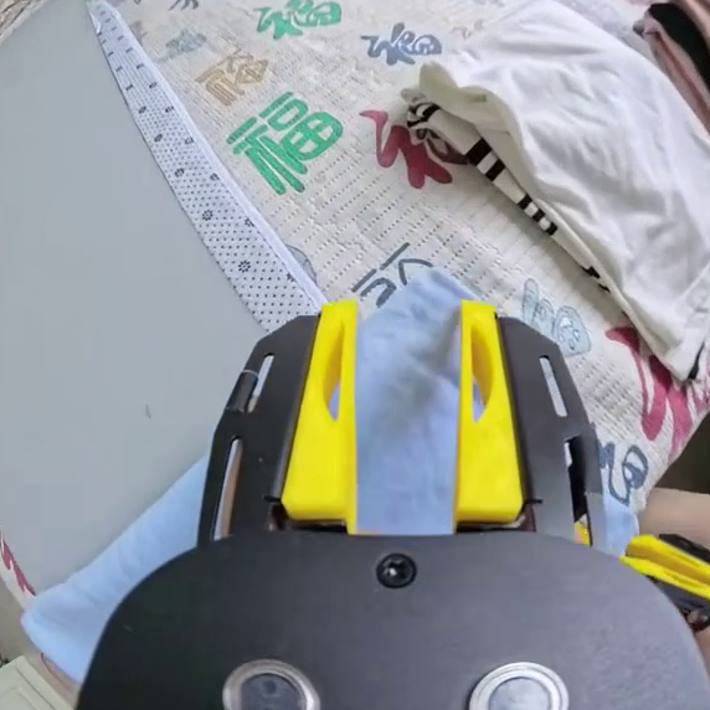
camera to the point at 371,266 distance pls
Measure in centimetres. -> 26.8 centimetres
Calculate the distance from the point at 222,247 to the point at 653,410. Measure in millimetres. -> 408 millimetres
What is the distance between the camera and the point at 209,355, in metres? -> 0.263 metres
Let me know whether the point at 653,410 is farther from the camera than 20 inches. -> no
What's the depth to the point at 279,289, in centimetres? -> 26.6 centimetres
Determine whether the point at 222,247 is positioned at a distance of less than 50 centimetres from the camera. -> yes
